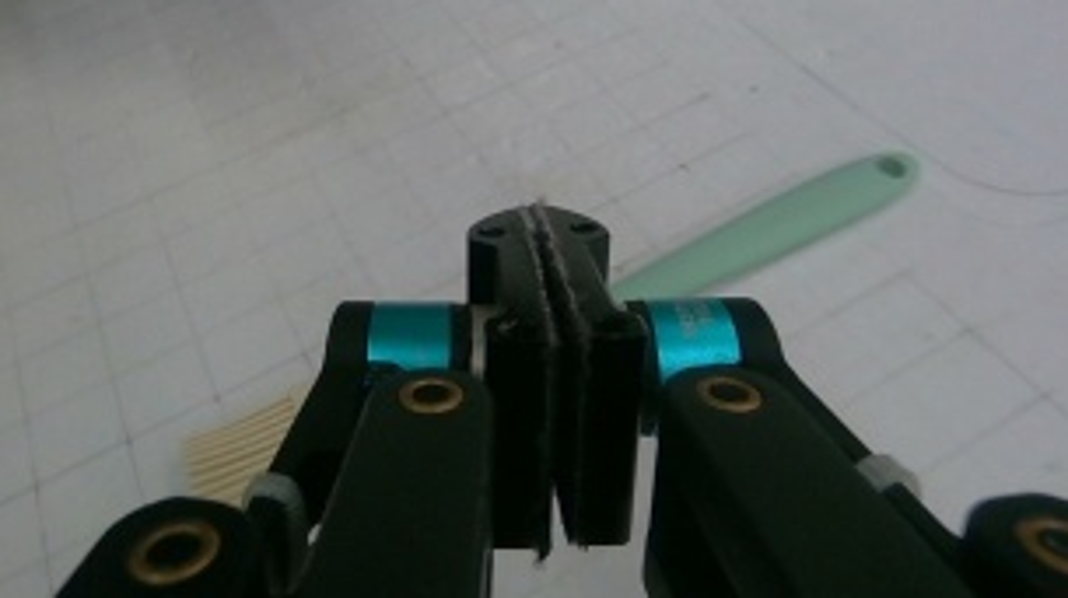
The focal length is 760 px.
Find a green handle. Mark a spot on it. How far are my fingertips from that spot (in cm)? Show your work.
Where the fingertips would meet: pixel (512, 288), depth: about 11.2 cm
Green handle: pixel (856, 187), depth: about 19.9 cm
Ahead = object depth - fingertip depth = 19.9 - 11.2 = 8.7 cm
Right of the fingertips: about 9.7 cm
Down from the fingertips: about -2.1 cm
Distance = sqrt(ahead^2 + right^2 + down^2) = sqrt(8.7^2 + 9.7^2 + (-2.1)^2) = 13.2 cm
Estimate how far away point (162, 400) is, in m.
0.194
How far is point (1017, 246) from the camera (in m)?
0.190
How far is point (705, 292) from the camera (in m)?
0.195
